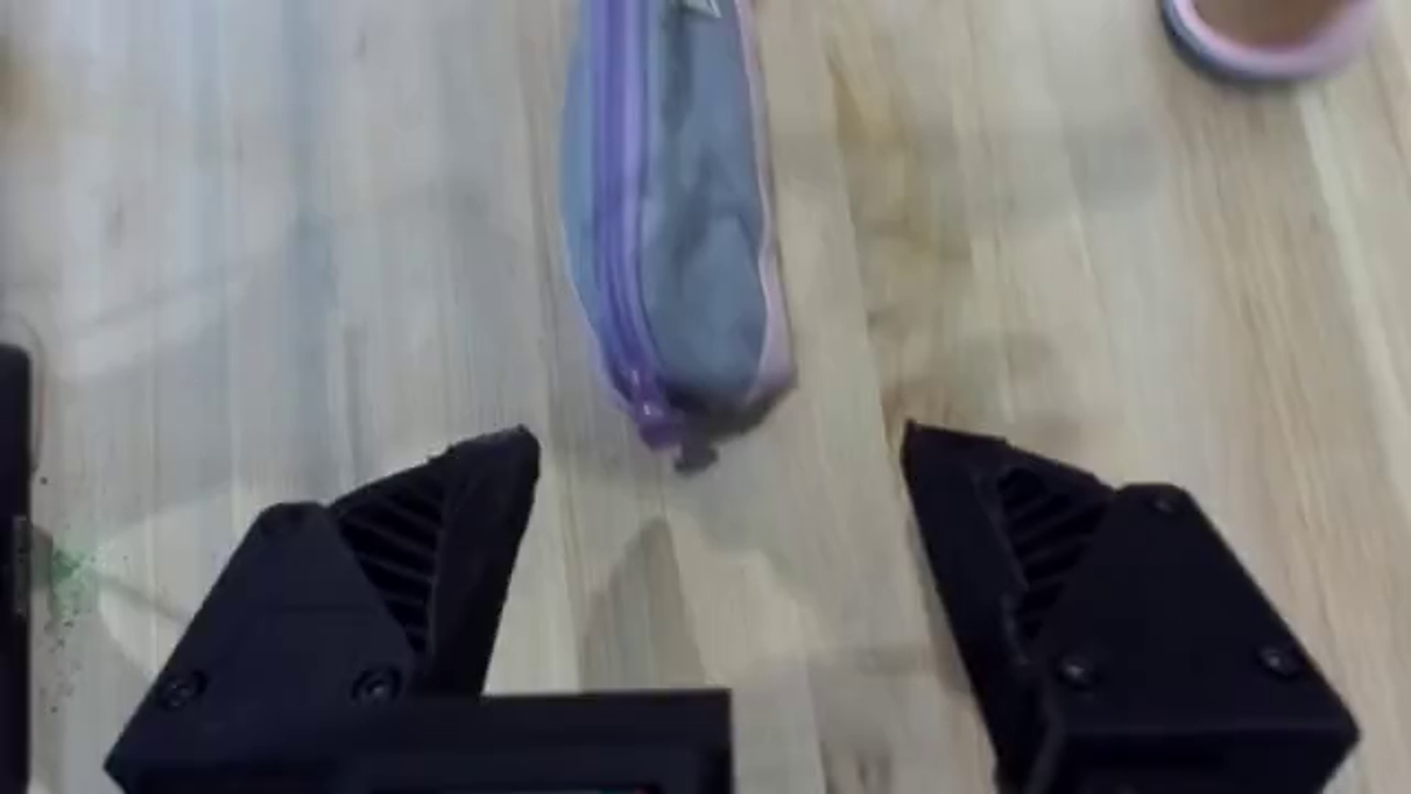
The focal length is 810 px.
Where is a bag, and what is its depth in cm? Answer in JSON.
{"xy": [669, 217], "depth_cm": 24.6}
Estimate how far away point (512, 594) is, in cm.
33.1
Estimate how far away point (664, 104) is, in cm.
25.2
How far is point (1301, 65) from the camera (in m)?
0.313
